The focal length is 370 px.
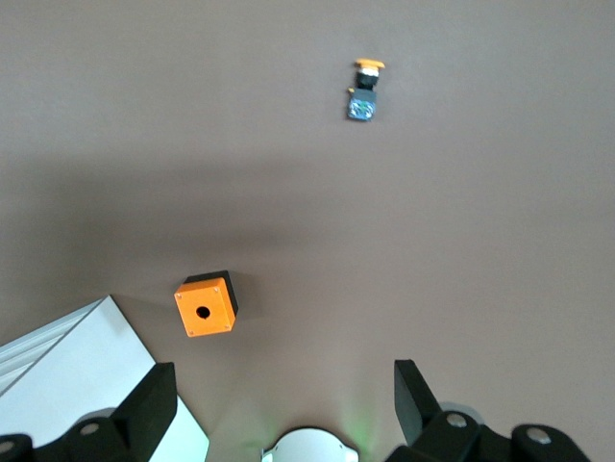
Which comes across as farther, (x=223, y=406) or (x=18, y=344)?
(x=223, y=406)

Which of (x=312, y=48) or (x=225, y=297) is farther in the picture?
(x=225, y=297)

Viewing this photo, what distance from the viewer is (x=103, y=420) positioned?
108 mm

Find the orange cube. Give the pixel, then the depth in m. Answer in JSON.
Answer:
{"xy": [205, 307], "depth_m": 0.583}

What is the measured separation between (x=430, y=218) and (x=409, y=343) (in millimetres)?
230

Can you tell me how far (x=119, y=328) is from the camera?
618 millimetres

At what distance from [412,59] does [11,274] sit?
0.729 m

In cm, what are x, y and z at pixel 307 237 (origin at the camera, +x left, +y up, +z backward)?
(0.3, -0.8, -59.8)

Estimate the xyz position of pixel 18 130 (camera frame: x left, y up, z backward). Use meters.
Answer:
(0.436, 0.153, -0.551)

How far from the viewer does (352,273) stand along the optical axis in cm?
61.6

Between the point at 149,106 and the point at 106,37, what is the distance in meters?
0.104

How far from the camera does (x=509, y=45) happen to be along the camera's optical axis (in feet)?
1.663

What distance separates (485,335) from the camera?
25.55 inches

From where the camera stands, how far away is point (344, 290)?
0.626m

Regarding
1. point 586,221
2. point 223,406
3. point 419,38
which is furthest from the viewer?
point 223,406

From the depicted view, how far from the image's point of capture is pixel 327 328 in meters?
0.649

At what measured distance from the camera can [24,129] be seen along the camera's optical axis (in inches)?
21.68

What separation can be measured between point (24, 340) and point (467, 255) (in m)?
0.739
